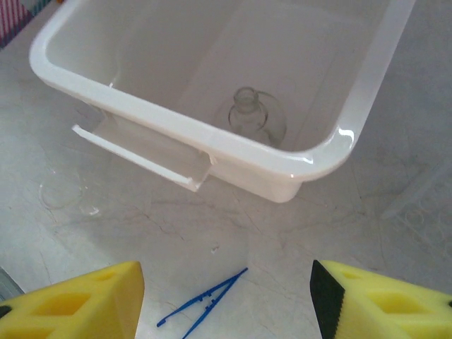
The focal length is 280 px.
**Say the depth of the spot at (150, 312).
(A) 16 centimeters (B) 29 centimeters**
B

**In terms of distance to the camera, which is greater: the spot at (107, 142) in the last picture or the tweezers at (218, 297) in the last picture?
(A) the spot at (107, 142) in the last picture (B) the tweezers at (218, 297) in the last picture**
B

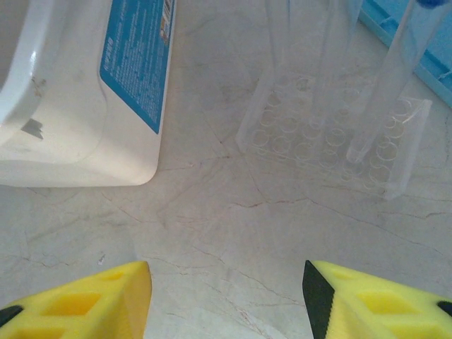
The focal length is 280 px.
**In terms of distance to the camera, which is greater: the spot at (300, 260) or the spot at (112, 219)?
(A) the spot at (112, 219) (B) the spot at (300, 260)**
A

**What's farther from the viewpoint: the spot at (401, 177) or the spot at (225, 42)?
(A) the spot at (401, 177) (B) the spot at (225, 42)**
B

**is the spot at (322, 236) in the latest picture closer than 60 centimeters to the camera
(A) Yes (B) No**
A

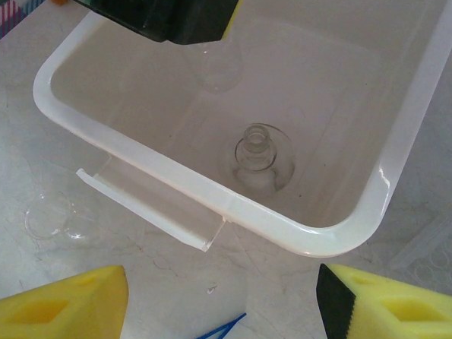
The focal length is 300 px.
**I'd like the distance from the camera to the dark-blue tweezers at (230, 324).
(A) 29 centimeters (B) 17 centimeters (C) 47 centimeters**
A

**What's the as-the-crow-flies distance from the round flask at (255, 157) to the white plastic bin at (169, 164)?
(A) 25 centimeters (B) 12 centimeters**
B

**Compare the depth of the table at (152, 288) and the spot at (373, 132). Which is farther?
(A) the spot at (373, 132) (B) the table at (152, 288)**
B

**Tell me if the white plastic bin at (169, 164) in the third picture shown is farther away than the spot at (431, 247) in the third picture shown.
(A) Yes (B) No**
B

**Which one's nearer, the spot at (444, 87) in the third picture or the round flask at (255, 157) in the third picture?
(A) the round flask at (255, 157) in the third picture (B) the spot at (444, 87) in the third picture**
A

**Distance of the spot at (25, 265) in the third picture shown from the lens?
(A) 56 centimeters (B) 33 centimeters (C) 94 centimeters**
B

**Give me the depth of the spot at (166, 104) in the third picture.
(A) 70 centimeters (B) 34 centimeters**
B

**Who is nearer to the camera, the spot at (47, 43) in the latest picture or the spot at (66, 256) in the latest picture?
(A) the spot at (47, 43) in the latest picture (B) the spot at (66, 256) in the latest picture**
B

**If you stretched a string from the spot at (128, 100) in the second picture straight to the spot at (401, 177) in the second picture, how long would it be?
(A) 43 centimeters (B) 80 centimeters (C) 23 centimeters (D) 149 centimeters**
C

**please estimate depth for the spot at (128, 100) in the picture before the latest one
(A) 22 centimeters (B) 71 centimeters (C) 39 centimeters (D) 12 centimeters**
A

